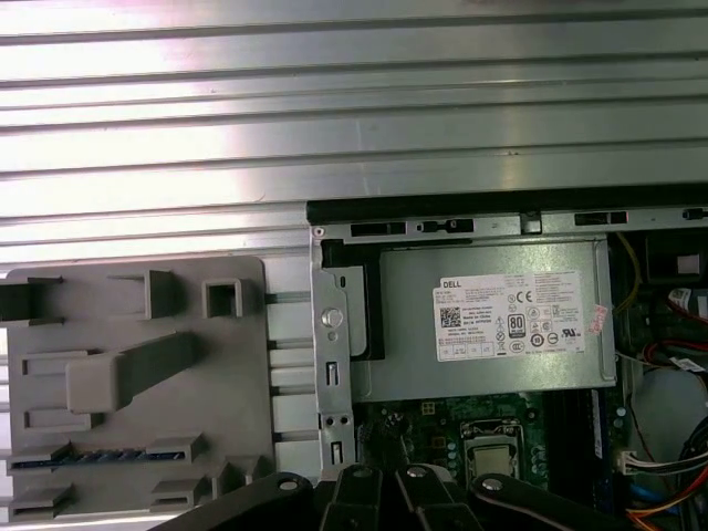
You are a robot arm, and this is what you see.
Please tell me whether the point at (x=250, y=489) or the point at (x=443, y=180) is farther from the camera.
point at (x=443, y=180)
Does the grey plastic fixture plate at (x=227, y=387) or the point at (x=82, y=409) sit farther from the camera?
grey plastic fixture plate at (x=227, y=387)
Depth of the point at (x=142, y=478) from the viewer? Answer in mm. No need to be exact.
364
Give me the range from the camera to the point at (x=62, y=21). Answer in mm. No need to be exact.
382
